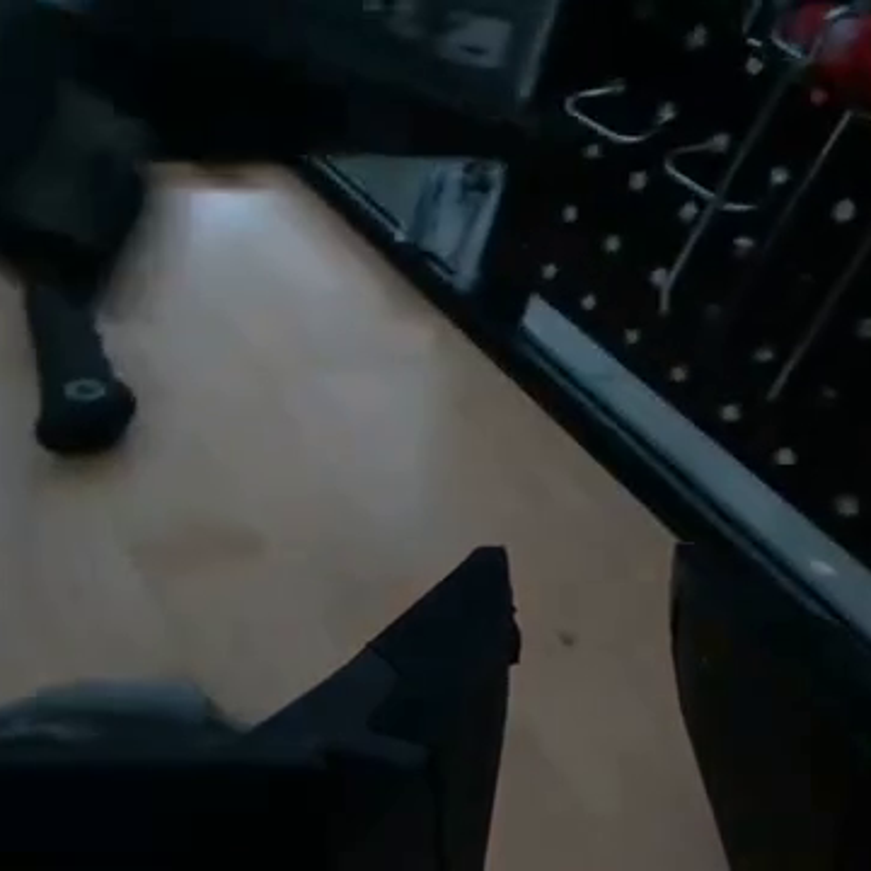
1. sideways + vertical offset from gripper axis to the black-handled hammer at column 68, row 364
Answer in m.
It's 0.184m left and 0.025m down in the gripper's frame.
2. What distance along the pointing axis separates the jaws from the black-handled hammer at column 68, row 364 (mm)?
About 202mm, forward only.
